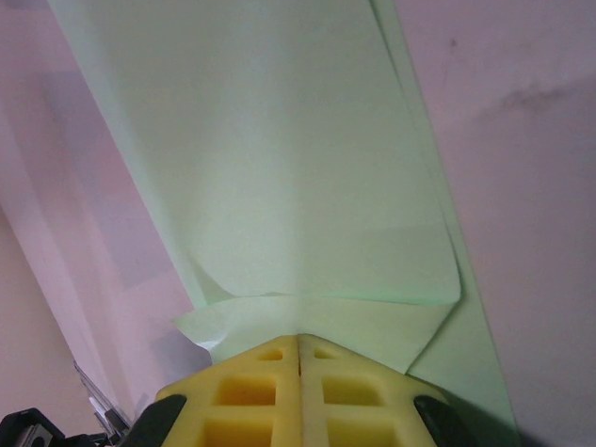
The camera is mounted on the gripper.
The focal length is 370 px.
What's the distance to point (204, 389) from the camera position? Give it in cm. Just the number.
6.6

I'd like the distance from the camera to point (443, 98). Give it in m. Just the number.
0.049

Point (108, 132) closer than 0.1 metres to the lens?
no

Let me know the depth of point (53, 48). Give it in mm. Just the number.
148

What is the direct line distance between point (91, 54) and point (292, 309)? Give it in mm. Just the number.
110

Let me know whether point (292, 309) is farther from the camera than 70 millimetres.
yes

